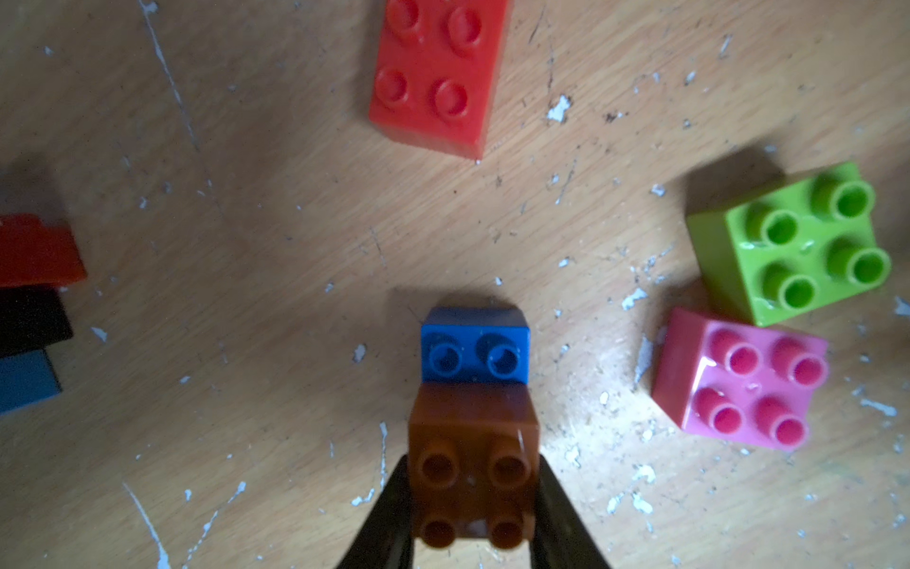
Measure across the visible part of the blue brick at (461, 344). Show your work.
Real span ≈ 3.0 cm
Endpoints: (421, 344), (529, 346)
Apparent span = √((529 - 421)² + (346 - 344)²) = 108 px
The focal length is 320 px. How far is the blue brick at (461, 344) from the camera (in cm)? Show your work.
Depth = focal length × real span / apparent span = 320 × 3.0 / 108 = 8.9 cm
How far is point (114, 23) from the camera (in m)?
0.105
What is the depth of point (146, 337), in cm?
12.2
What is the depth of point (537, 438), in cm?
7.6
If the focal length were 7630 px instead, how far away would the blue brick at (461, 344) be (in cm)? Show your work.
Depth = focal length × real span / apparent span = 7630 × 3.0 / 108 = 211.9 cm
